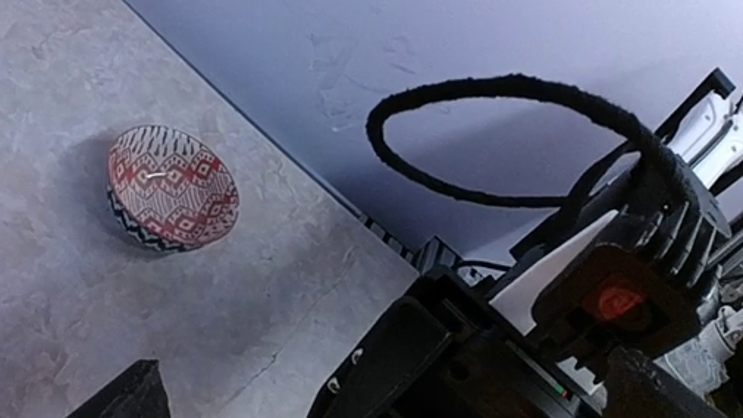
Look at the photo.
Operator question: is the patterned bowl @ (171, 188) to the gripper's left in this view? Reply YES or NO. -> YES
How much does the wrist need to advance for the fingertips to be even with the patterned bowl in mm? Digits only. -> 307
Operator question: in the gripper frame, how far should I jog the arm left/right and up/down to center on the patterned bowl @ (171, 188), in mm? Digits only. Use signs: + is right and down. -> -185, 146
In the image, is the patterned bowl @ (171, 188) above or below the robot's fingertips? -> above
